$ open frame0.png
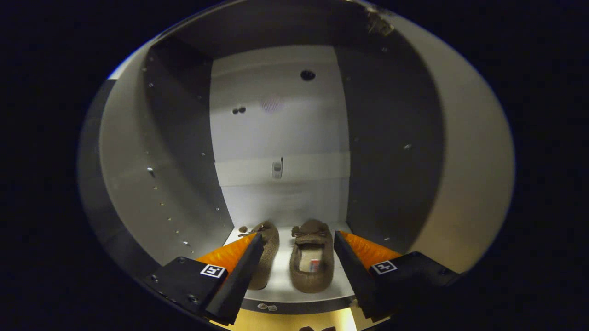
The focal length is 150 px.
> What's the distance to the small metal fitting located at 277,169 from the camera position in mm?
366
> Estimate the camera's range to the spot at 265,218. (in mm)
410
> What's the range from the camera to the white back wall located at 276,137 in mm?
345
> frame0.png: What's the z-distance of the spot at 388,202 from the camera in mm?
198
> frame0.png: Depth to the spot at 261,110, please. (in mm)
327
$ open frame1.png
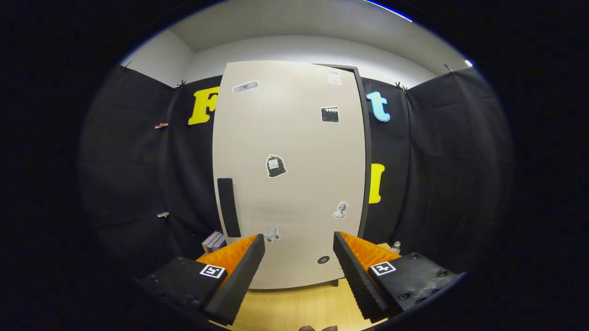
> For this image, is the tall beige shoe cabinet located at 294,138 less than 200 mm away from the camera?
no
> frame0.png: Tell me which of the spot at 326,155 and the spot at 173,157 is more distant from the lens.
spot at 326,155
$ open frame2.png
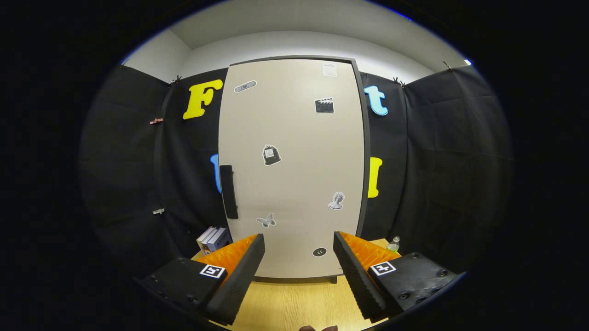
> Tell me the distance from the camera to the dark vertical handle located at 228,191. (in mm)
346
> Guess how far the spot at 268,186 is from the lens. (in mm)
352
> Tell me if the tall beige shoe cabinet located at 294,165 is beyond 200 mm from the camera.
yes
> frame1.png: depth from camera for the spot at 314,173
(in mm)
346
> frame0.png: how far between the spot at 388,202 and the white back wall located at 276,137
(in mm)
281
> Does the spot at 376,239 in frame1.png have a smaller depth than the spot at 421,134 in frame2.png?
no
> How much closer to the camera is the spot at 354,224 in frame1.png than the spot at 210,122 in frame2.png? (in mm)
374
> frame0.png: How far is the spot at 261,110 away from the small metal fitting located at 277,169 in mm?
170
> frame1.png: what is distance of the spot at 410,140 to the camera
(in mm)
956
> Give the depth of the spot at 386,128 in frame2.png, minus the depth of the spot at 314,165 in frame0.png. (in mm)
570
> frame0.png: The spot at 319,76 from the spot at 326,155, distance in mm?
232
